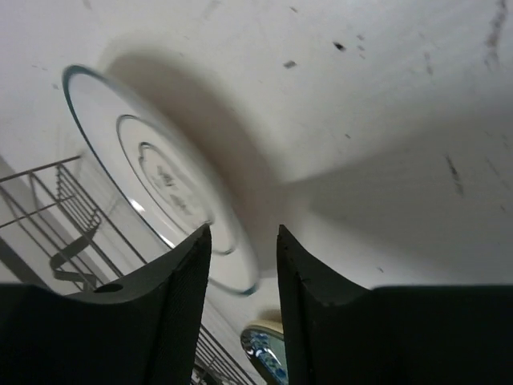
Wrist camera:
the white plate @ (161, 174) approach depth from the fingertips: 8.1 centimeters
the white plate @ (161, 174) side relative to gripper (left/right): left
